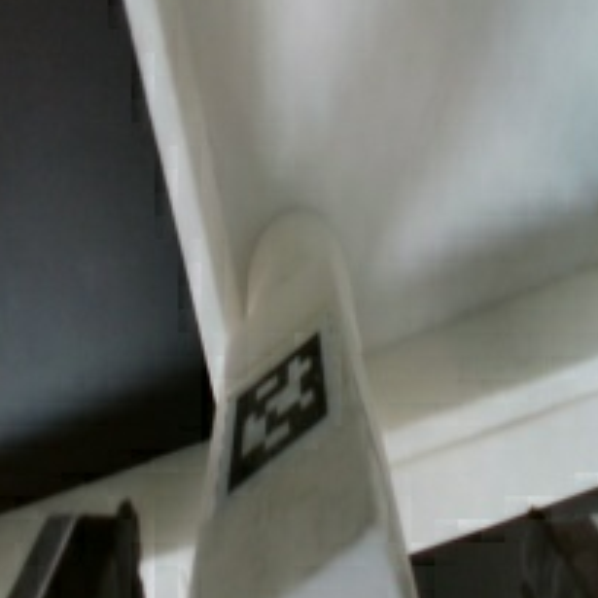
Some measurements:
### the camera and the surface at column 141, row 214 more than 10 inches apart? Reply YES or NO.
NO

### the camera and the surface at column 468, row 39 more than 3.6 inches apart? Reply YES or NO.
YES

### the camera and the surface at column 7, row 296 more than 3 inches apart? Reply YES or NO.
YES

### the camera and the surface at column 214, row 71 more than 2.5 inches apart? Reply YES or NO.
YES

### the camera and the surface at column 269, row 331 more than 3 inches apart? Reply YES or NO.
YES

### the camera and the surface at column 412, row 56 more than 7 inches apart? Reply YES or NO.
NO

### What distance separates the surface at column 462, row 401 from the camera?
about 5.3 inches

### Using depth, how far is the surface at column 214, row 71 from the surface at column 412, row 56?
about 2.3 inches

